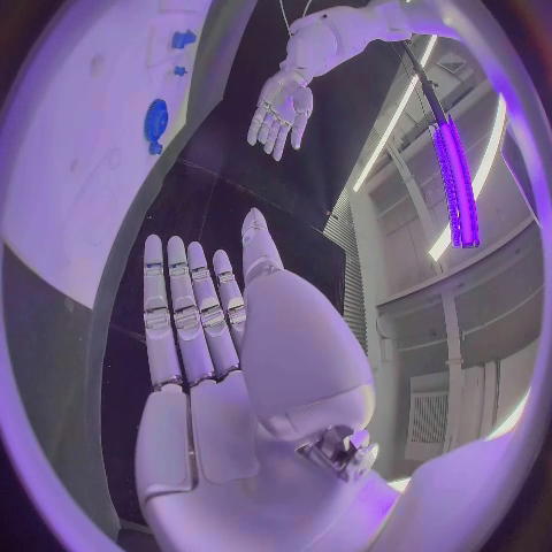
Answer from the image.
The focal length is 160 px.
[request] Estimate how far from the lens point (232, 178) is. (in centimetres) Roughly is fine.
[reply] ~93 cm
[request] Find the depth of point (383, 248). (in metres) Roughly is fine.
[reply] ~1.98 m
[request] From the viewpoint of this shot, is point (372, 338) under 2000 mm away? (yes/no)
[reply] yes
